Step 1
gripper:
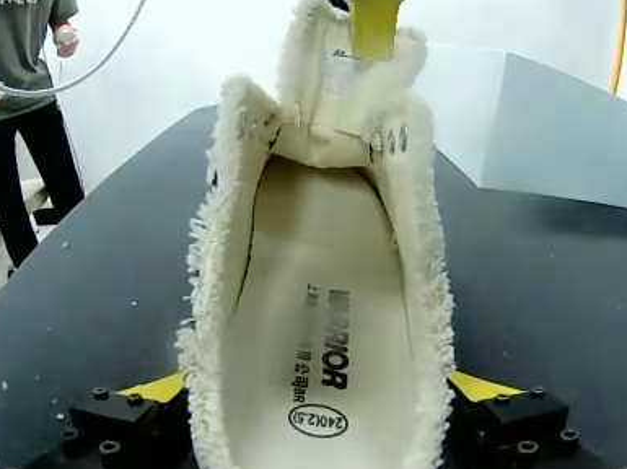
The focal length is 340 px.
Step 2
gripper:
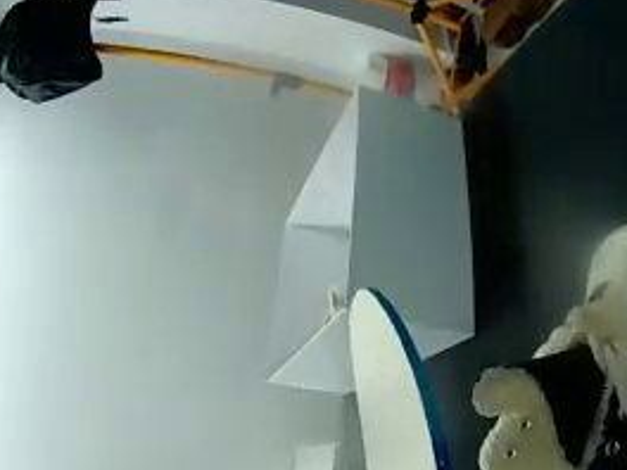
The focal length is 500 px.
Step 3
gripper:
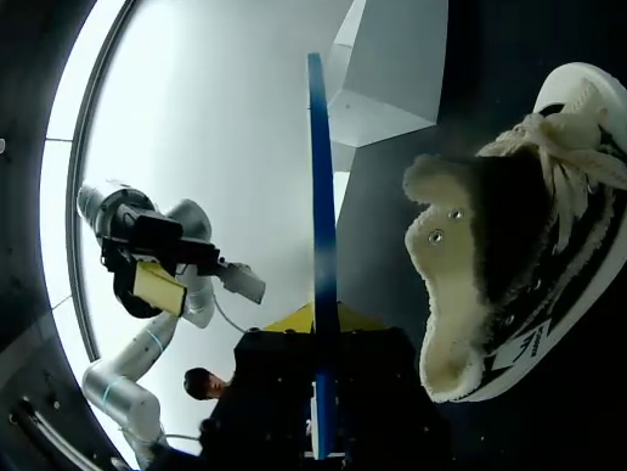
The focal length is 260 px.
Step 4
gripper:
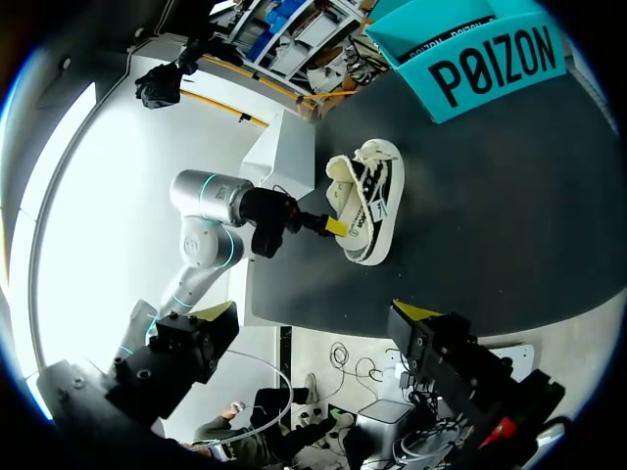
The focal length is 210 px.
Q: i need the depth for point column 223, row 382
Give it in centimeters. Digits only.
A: 130.5
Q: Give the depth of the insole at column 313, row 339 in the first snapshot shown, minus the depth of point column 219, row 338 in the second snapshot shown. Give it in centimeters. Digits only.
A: -155.5
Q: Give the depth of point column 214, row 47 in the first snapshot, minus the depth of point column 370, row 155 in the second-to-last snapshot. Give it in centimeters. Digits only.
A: 76.2
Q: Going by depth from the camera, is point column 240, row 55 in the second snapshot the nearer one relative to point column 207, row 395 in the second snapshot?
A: nope
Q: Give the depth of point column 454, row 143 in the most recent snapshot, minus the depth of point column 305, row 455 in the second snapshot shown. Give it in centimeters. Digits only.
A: -115.7
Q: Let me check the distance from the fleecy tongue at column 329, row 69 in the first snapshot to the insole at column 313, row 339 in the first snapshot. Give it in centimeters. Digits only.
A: 14.2
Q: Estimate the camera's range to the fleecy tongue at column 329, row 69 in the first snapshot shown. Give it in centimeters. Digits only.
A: 17.5
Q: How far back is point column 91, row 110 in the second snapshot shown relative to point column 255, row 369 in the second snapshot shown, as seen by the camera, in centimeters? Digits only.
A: 25.8
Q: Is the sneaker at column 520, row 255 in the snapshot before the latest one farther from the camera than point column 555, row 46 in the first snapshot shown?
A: nope
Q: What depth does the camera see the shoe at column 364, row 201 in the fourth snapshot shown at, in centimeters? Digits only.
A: 31.5
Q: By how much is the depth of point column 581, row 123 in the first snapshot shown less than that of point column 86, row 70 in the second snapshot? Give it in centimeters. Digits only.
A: 105.0
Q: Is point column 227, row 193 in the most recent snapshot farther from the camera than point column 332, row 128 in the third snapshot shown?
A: nope
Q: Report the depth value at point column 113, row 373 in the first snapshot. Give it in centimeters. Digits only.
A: 12.2
